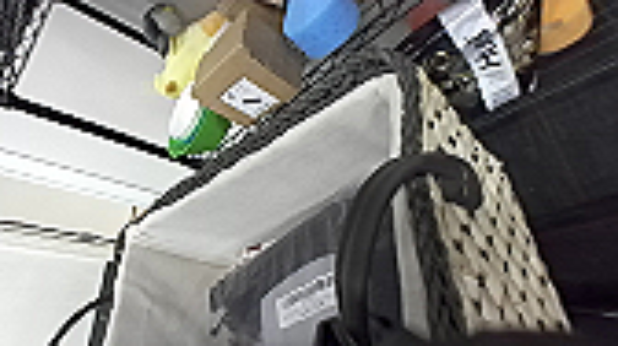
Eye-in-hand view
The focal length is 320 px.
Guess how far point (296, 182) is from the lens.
I'd estimate 26.3 centimetres.

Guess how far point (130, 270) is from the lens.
I'd estimate 32.2 centimetres.

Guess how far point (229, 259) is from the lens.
I'd estimate 37.2 centimetres.

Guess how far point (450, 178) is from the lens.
I'd estimate 10.9 centimetres.

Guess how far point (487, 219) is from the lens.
I'd estimate 13.6 centimetres.

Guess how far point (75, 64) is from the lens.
I'd estimate 72.5 centimetres.

